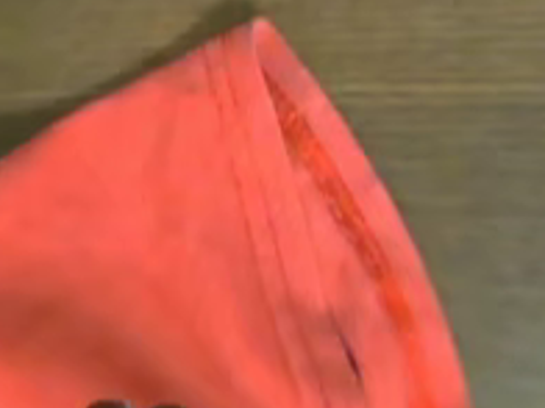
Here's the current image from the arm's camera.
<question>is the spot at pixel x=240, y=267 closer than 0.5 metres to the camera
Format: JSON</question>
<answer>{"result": true}</answer>
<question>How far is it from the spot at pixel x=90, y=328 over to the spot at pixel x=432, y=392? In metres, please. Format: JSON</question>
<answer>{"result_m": 0.083}</answer>
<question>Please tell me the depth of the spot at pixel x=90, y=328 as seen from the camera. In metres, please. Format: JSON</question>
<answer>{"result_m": 0.227}</answer>
